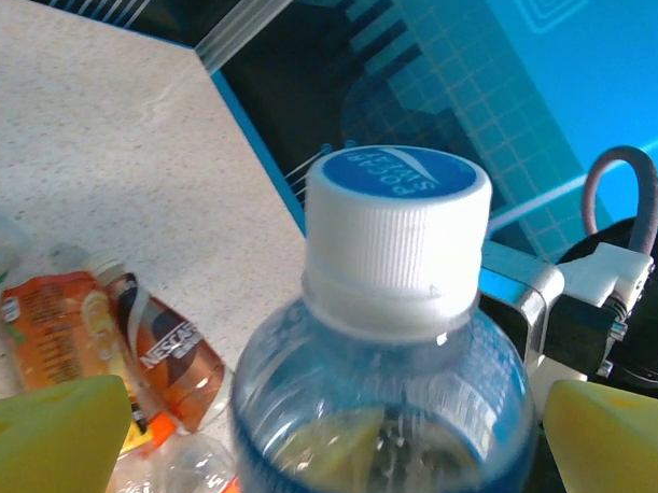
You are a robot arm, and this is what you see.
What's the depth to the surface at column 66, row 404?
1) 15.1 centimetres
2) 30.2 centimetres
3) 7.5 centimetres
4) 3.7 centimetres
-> 3) 7.5 centimetres
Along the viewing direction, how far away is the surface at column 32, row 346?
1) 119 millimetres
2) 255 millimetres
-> 2) 255 millimetres
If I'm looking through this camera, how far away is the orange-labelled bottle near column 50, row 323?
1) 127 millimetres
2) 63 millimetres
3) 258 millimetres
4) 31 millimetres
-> 3) 258 millimetres
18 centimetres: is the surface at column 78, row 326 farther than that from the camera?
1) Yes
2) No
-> 1) Yes
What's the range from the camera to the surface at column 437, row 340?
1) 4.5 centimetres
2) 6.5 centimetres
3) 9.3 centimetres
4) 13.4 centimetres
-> 3) 9.3 centimetres
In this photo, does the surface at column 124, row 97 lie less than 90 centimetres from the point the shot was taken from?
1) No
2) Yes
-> 2) Yes
